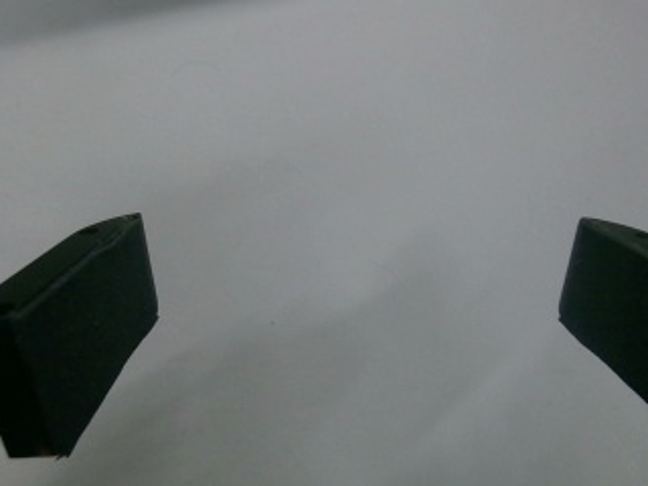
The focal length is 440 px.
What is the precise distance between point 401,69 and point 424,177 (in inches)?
2.58

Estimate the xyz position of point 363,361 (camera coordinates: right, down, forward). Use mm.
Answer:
(12, 36, 133)

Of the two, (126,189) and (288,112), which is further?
(288,112)

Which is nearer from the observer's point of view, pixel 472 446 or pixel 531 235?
pixel 472 446

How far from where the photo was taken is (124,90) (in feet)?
0.57

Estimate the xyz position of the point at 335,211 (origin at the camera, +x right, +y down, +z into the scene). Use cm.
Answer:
(0.4, -1.1, 16.0)

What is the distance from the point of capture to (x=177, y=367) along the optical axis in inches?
4.85

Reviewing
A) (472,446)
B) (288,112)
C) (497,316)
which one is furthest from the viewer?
(288,112)

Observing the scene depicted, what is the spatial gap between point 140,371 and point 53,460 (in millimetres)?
28

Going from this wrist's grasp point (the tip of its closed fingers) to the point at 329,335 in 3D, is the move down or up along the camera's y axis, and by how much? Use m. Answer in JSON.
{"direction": "down", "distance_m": 0.026}

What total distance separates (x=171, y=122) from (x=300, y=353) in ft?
0.33

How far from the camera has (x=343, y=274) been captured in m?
0.15

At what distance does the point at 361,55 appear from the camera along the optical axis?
0.21 meters

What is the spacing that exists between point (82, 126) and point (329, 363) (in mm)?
123

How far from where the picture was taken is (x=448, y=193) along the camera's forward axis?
174mm

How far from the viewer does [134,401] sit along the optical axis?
0.12 m

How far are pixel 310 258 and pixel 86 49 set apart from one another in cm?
13.1

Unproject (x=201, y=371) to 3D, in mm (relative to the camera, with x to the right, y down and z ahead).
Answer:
(-34, 36, 124)

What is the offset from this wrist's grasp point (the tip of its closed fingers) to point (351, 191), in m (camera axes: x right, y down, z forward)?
(-0.001, -0.021, 0.055)

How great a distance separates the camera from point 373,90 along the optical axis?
0.20 metres

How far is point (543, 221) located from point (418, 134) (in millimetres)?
62

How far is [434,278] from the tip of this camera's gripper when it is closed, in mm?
50

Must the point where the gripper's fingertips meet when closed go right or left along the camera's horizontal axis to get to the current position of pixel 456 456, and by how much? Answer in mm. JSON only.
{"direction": "right", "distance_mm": 26}

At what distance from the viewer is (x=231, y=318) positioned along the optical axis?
133 millimetres

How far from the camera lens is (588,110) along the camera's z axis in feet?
0.72

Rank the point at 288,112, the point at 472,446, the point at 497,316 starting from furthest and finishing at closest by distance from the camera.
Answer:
the point at 288,112, the point at 497,316, the point at 472,446

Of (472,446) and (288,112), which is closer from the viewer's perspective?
(472,446)
